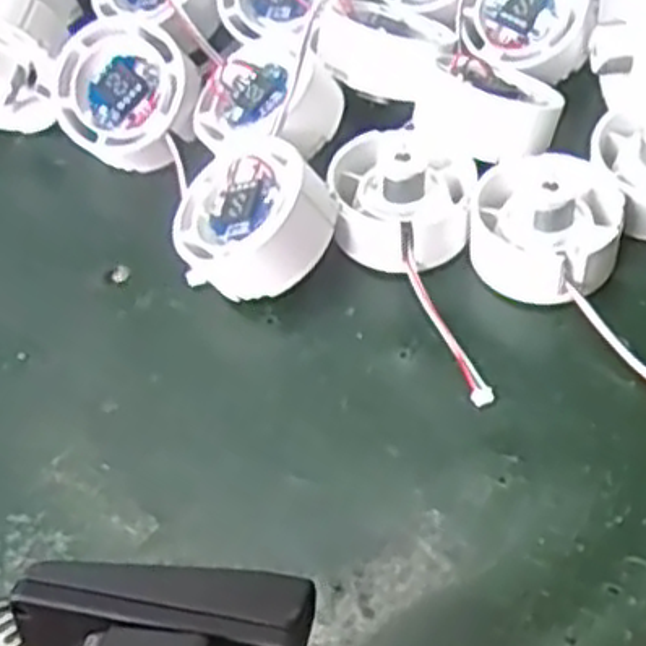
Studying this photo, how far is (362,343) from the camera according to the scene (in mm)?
358

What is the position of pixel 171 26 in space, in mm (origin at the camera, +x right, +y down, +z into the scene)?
(-62, -121, 432)

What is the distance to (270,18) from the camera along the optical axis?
0.45 meters

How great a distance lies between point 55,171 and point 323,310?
148mm

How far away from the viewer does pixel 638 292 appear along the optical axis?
361 millimetres

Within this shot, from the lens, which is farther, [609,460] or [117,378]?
[117,378]

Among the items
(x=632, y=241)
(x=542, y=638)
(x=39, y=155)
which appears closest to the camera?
(x=542, y=638)

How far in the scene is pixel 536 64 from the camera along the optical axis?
0.41 meters

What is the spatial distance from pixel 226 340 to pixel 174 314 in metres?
0.02

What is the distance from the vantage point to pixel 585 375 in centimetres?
33.8

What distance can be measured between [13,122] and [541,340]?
0.25m

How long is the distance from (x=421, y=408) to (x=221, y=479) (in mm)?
71

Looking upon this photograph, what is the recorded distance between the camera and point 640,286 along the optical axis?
0.36 metres

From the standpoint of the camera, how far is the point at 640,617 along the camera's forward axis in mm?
274

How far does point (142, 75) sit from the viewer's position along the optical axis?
408 mm

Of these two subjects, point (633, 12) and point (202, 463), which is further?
point (633, 12)

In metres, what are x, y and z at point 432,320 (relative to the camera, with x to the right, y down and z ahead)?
(0.039, -0.001, 0.357)

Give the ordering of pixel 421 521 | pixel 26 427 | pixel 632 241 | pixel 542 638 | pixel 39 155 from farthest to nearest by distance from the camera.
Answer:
pixel 39 155, pixel 632 241, pixel 26 427, pixel 421 521, pixel 542 638

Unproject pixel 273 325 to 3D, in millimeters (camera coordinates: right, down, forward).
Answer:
(-18, 1, 364)

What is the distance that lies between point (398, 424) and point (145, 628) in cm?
12.7

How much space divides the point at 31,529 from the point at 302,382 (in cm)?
10.0

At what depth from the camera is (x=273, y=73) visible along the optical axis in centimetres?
40.0

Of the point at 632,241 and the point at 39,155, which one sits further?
the point at 39,155
